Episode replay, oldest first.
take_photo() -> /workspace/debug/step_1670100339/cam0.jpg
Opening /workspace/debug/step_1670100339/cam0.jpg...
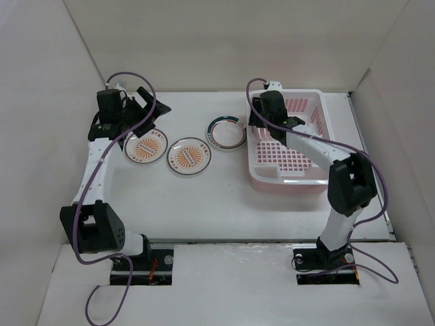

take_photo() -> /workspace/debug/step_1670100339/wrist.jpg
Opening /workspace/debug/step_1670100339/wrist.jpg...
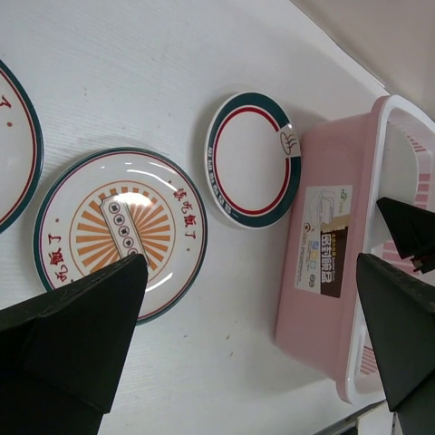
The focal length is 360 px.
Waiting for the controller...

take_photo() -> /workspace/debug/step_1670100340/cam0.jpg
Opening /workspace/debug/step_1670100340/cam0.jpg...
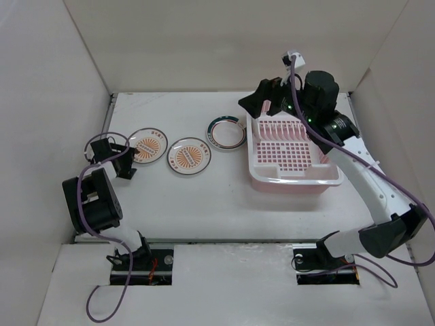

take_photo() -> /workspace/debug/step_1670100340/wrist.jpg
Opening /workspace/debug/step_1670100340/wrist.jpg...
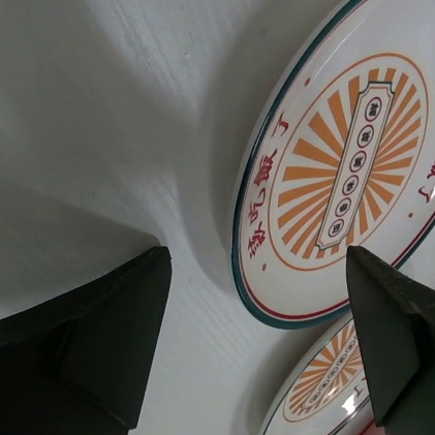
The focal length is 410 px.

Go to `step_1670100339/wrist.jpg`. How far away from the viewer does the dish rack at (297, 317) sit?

19.8 in

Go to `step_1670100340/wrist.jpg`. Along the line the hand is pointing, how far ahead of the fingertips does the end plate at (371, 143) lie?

2.5 in

